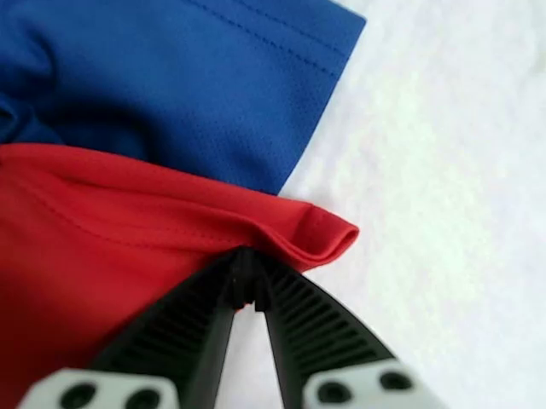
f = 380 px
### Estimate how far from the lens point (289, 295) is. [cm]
~10.6 cm

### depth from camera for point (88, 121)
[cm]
~11.6 cm

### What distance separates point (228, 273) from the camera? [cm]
~11.7 cm

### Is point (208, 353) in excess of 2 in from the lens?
yes

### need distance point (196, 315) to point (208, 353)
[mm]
~12 mm

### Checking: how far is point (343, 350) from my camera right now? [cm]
~8.7 cm

